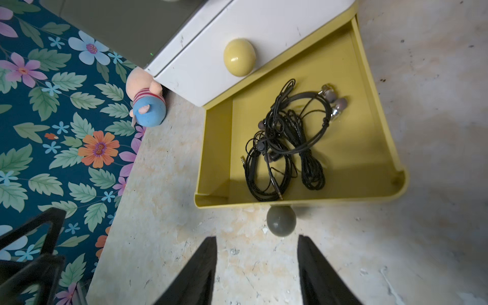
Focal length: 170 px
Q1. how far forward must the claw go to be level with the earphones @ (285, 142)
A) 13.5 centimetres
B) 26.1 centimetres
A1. A

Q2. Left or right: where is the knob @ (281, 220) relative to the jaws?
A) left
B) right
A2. B

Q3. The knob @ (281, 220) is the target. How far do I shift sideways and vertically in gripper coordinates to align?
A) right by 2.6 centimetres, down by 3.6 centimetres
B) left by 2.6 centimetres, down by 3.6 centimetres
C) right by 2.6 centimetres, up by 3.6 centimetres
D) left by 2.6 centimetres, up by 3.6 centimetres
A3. A

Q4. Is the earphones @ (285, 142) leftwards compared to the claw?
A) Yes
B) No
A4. B

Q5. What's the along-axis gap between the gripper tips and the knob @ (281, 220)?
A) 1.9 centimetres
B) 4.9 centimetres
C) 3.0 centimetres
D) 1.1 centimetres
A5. B

